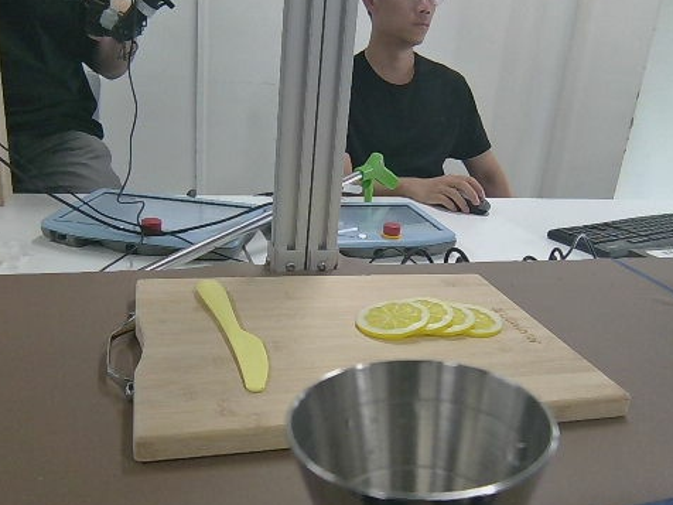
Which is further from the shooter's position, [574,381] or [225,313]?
[225,313]

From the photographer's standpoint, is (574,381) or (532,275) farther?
(532,275)

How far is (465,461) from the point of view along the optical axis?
0.146 metres

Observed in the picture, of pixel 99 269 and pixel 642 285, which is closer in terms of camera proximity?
pixel 642 285

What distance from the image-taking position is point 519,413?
0.134 metres

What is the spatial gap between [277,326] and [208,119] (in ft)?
6.886

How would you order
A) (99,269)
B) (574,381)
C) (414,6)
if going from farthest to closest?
1. (414,6)
2. (99,269)
3. (574,381)

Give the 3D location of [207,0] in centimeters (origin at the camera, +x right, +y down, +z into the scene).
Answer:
(-44.7, -87.1, 235.6)

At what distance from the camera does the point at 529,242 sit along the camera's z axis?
120.5 centimetres

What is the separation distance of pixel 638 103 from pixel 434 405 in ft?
7.795

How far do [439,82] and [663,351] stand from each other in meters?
1.311

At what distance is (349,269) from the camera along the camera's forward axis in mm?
665

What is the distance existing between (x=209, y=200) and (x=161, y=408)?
0.797 meters

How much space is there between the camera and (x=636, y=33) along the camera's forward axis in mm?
2236

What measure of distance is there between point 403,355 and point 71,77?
123.8 cm

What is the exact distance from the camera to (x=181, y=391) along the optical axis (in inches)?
15.94

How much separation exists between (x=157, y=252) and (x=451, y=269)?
17.51 inches

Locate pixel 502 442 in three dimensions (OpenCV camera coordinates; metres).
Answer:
(0.036, 0.041, 0.138)

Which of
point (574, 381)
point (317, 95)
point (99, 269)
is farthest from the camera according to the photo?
point (99, 269)

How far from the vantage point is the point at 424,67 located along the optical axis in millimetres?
1763

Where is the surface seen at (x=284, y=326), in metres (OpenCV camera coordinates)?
(-0.040, 0.057, 0.506)

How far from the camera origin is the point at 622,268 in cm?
78.1

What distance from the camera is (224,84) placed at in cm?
246.4
